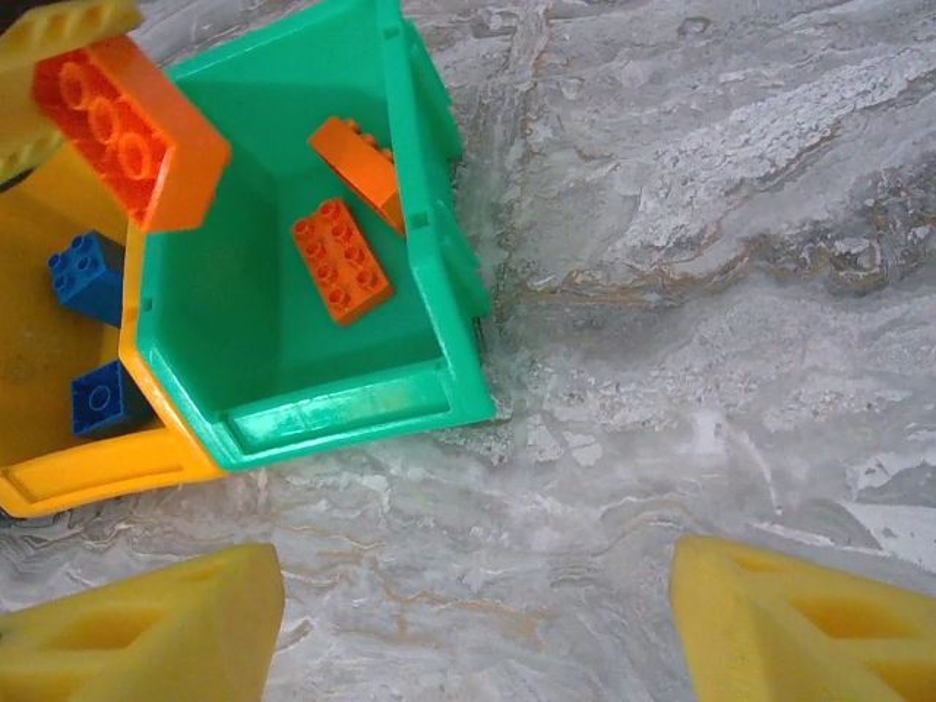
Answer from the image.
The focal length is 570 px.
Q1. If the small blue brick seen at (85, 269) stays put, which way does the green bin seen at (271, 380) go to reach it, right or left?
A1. Left.

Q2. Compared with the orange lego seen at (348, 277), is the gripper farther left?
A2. No.

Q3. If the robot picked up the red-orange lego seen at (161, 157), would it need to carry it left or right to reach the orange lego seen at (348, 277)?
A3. Right.

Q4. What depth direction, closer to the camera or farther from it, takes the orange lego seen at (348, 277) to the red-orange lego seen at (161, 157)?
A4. Closer.

